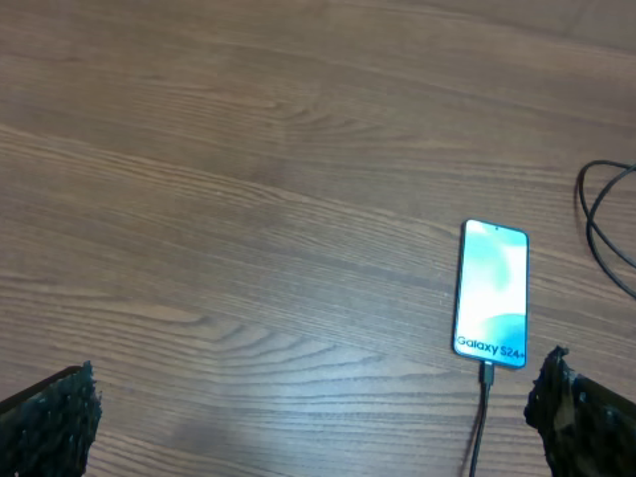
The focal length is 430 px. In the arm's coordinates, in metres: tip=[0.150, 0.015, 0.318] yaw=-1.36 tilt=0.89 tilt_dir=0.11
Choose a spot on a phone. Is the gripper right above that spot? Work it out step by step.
Phone: at (492, 292)
Going straight down, the gripper lands at: (256, 422)
Offset right in the picture ≈ 0.246 m
Offset up in the picture ≈ 0.131 m
Picture right, in the arm's axes = (cos(yaw), sin(yaw)) = (cos(-1.36), sin(-1.36)) = (0.209, -0.978)
Picture up, in the arm's axes = (-sin(yaw), cos(yaw)) = (0.978, 0.209)
Move = offset right · picture right + offset up · picture up = 0.246 · (0.209, -0.978) + 0.131 · (0.978, 0.209) = (0.180, -0.213) m
New position = tip + move = (0.150, 0.015) + (0.180, -0.213) = (0.330, -0.198) m
Length of the move = √(0.180² + (-0.213)²) = 0.279 m
Lined up (within 0.02 m)? 0.279 ≥ 0.02, so no
